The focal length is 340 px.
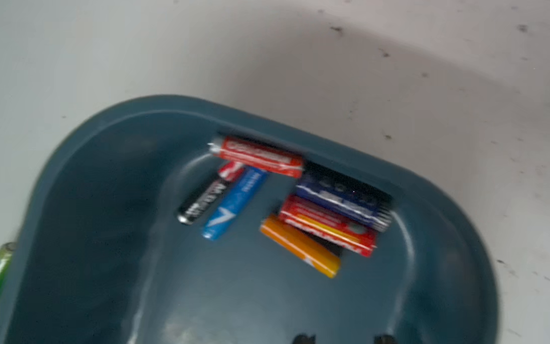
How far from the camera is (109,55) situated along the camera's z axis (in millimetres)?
185

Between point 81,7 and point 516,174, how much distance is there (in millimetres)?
233

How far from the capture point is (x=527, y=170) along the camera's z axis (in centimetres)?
15.4

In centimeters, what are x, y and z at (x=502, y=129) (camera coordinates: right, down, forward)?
(11.6, -2.0, 15.5)

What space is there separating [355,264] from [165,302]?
0.326 ft

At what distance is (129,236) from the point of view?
177 millimetres

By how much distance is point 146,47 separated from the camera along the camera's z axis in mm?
182

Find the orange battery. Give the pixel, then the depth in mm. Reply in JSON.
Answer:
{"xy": [300, 250], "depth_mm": 169}

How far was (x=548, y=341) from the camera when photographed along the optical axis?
0.516 feet

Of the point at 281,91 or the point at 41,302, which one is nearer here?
the point at 41,302

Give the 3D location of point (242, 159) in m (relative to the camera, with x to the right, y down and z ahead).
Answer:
(-0.013, -0.006, 0.161)

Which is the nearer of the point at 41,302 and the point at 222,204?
the point at 41,302

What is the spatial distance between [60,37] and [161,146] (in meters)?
0.082

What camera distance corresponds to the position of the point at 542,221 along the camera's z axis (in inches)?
6.07

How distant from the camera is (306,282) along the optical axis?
174 mm

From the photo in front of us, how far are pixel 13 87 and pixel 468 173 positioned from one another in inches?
9.21

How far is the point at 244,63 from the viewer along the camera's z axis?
0.174 m
